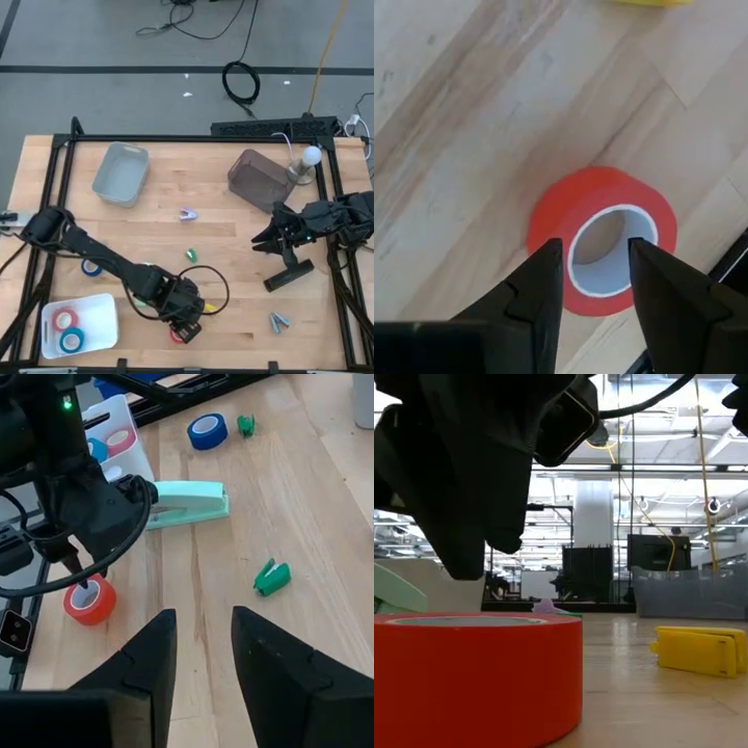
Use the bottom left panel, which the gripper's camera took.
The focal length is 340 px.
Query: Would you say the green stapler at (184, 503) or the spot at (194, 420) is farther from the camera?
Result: The spot at (194, 420)
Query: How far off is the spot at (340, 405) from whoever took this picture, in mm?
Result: Approx. 489mm
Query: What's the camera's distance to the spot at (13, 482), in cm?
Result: Approx. 24.3cm
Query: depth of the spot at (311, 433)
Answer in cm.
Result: Approx. 47.5cm
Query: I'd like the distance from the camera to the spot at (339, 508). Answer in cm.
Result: Approx. 38.4cm
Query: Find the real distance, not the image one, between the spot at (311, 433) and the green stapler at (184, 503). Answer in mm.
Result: Approx. 209mm
